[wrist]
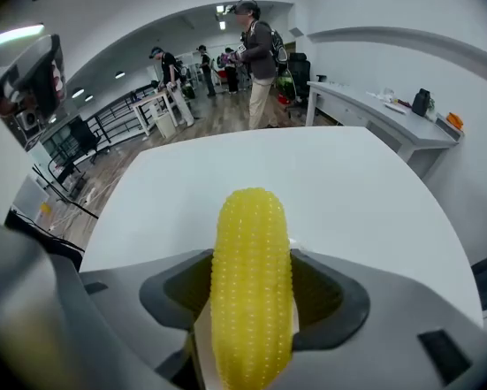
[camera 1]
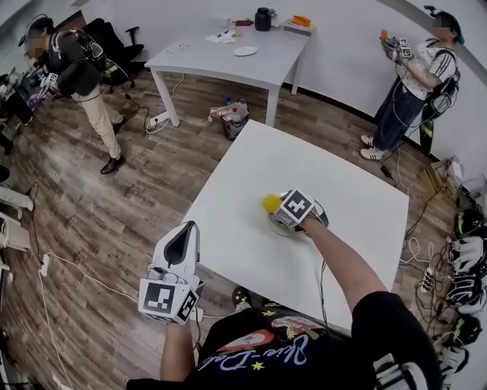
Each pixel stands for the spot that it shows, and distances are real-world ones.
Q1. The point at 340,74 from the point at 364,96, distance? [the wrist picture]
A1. The distance is about 1.48 meters.

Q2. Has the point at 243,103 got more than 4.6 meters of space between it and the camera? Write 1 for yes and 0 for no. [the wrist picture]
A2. 0

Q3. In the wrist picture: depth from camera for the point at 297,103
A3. Around 2.44 meters.

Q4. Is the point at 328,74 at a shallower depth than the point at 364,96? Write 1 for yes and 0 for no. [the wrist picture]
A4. 0

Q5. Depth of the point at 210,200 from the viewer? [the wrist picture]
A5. The camera is 0.20 meters from the point at 210,200.

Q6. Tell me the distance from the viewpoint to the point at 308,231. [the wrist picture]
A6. It's roughly 0.14 meters from the lens.

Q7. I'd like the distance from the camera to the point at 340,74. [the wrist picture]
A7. Its depth is about 1.27 meters.

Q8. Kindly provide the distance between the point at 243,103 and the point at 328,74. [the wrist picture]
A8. Roughly 1.88 meters.

